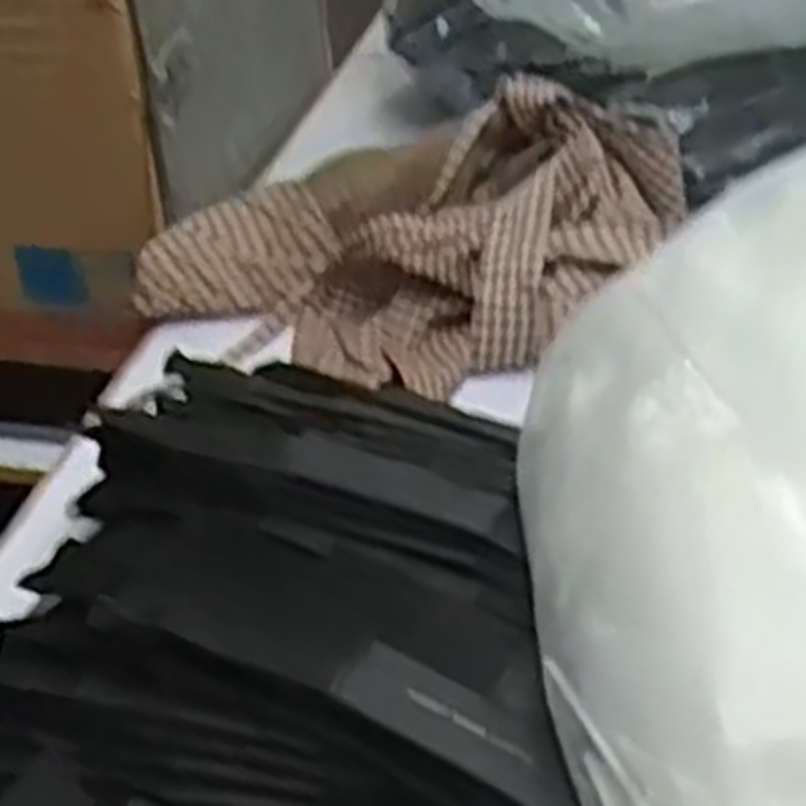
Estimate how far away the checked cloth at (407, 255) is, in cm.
82.6
